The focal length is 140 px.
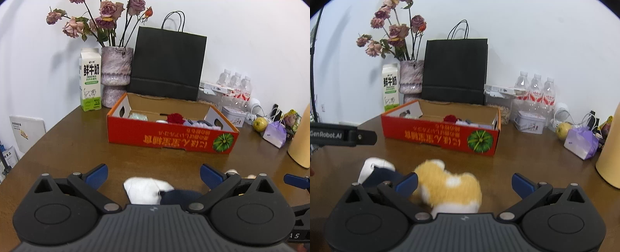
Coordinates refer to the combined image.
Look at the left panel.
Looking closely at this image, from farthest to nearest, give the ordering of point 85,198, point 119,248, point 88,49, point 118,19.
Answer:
point 118,19 → point 88,49 → point 85,198 → point 119,248

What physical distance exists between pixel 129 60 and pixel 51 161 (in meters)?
0.419

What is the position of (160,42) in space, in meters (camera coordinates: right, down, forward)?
(0.020, -0.307, 0.445)

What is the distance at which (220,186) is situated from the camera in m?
0.077

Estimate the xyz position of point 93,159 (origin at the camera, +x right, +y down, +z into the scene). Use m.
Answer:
(-0.127, 0.063, 0.282)

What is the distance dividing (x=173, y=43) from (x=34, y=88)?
2.596ft

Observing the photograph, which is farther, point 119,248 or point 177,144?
point 177,144

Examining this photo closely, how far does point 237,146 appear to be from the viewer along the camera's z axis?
400 mm

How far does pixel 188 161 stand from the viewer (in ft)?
1.037

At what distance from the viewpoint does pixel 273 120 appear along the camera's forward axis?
56.0 centimetres

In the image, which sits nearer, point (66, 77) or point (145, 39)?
point (145, 39)

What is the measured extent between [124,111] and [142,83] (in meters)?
0.136

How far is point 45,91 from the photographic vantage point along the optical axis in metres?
0.616

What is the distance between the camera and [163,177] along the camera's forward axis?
0.865 feet

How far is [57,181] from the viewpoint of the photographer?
79 mm

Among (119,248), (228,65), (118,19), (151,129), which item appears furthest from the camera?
(228,65)

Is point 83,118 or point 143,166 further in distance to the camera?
point 83,118

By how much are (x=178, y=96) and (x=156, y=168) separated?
0.324 meters

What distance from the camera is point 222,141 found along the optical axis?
1.096 ft

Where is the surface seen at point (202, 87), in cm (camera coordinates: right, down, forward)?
(18.9, -16.1, 52.1)

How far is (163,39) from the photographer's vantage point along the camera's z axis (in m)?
0.440

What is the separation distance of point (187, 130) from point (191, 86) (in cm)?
25.3

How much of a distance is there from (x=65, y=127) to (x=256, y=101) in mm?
810
